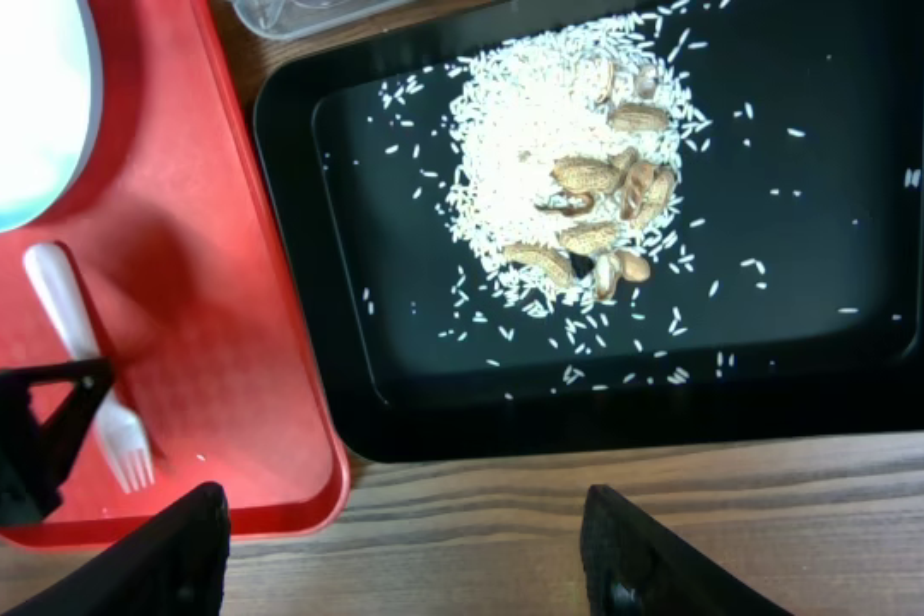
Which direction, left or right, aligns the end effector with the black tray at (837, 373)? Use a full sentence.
To reach the black tray, the hand has to go right.

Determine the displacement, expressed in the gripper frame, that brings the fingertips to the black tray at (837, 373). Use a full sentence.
The TCP reaches the black tray at (837, 373) after a tool-frame translation of 19.2 cm right, 5.7 cm down and 13.9 cm forward.

